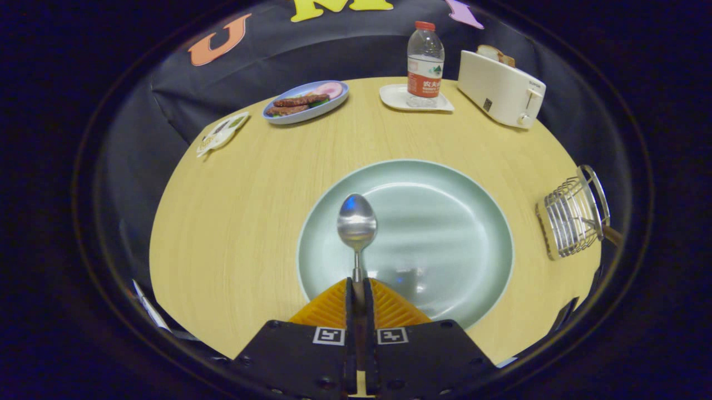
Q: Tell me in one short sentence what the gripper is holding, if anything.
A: The gripper is holding a metal spoon.
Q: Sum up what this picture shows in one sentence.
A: A fisheye view of a light wooden table set with a large pale green plate, a plate of food, a bottle, a white toaster and a wire basket, with a gripper in the foreground and colorful letters on dark fabric behind.
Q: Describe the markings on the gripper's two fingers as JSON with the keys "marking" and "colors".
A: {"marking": "square fiducial-style tags", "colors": ["black", "white"]}
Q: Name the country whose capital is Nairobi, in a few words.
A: Kenya
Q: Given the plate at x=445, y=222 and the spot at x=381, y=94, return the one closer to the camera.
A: plate at x=445, y=222
